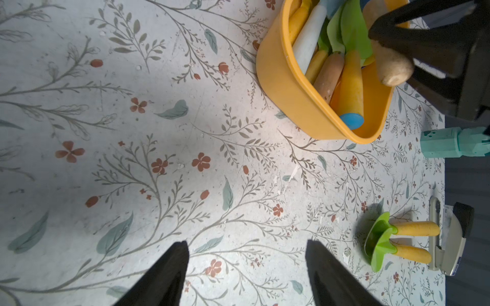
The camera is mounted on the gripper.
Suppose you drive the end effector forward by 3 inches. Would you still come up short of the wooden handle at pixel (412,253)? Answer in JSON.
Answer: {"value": true}
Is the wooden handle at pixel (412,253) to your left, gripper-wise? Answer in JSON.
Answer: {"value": false}
